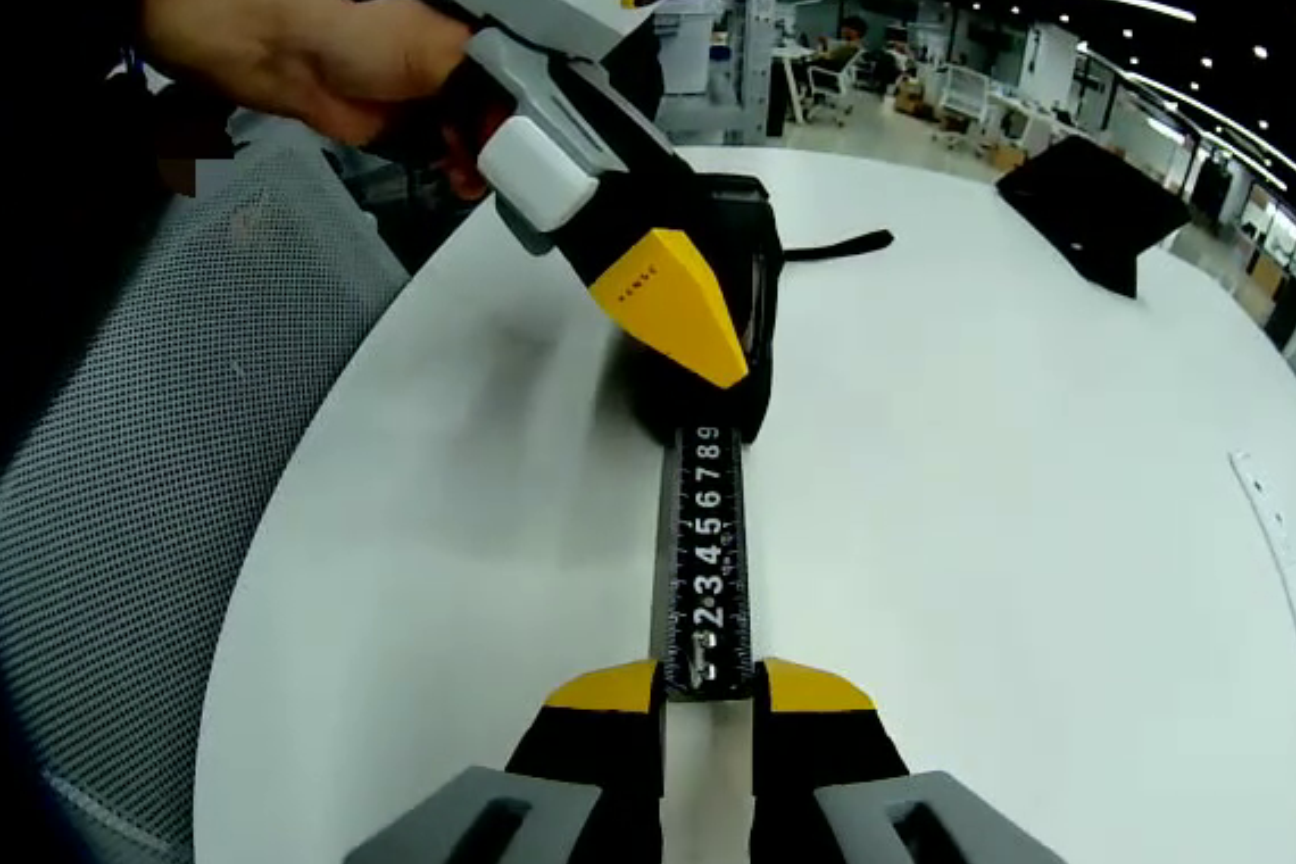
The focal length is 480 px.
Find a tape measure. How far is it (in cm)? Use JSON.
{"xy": [708, 605], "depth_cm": 12.2}
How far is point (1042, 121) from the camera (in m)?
2.598
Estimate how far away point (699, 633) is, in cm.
11.7
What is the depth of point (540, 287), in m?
0.257
